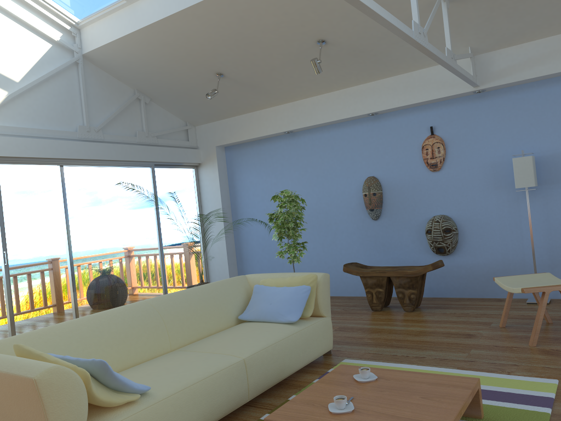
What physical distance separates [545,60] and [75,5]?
4.93m

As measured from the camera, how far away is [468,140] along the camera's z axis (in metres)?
5.27

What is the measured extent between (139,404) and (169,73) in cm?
453

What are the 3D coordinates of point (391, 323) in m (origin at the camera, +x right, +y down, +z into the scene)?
(1.05, 1.07, 4.61)

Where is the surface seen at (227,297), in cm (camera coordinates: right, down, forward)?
(-42, 68, 381)

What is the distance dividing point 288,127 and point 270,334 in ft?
11.8

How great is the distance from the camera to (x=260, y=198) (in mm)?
6875

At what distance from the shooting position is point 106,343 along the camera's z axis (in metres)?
2.86

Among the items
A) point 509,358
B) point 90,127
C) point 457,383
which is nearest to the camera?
point 457,383

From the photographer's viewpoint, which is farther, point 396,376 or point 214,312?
point 214,312

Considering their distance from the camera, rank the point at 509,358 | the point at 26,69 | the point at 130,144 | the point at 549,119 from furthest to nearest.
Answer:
the point at 130,144
the point at 26,69
the point at 549,119
the point at 509,358

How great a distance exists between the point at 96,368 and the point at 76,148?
390cm

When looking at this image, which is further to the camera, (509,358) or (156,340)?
(509,358)

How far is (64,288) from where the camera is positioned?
209 inches

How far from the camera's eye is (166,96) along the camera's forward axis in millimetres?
6464

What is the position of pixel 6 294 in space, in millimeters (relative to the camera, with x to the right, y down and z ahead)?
(-2707, 825, 4797)

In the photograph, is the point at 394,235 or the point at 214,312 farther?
the point at 394,235

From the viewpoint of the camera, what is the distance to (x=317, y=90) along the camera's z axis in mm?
5926

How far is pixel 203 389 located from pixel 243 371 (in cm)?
34

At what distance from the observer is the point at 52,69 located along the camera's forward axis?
5.45 meters

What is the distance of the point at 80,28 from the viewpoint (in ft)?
18.7

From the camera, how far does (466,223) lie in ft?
17.5

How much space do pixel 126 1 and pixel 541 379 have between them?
5.08 m
